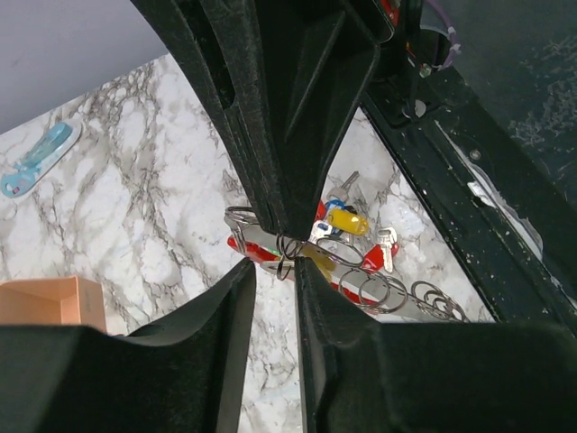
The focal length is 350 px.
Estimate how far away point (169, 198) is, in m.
0.50
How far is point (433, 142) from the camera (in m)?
0.44
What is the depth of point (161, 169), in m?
0.52
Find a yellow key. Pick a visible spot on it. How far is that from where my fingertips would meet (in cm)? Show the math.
Where the fingertips would meet: at (274, 265), depth ≈ 14.9 cm
Yellow key: at (343, 220), depth ≈ 41.2 cm
Ahead = object depth − fingertip depth = 41.2 − 14.9 = 26.3 cm
Right of the fingertips ≈ 6.8 cm
Down from the fingertips ≈ -1.9 cm
Total distance = √(ahead² + right² + down²) = √(26.3² + 6.8² + (-1.9)²) = 27.2 cm
